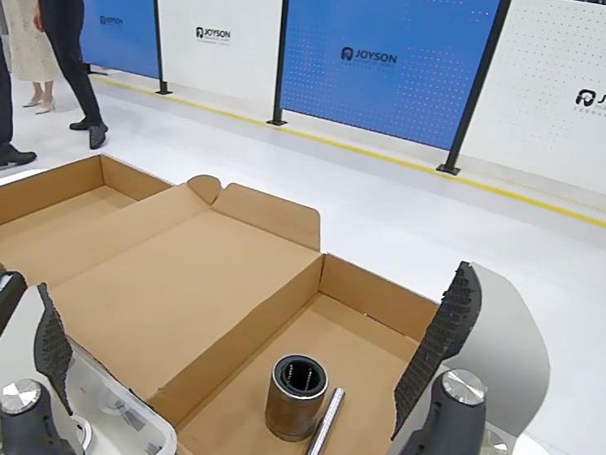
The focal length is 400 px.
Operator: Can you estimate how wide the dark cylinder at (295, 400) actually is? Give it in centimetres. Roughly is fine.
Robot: 5 centimetres.
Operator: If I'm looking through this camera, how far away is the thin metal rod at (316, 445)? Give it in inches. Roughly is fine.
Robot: 14 inches.
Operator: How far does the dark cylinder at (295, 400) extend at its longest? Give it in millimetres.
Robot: 82 millimetres.
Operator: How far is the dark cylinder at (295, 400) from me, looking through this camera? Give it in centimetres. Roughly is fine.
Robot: 34 centimetres.
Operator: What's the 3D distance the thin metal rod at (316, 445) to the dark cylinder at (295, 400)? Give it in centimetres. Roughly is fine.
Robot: 6 centimetres.
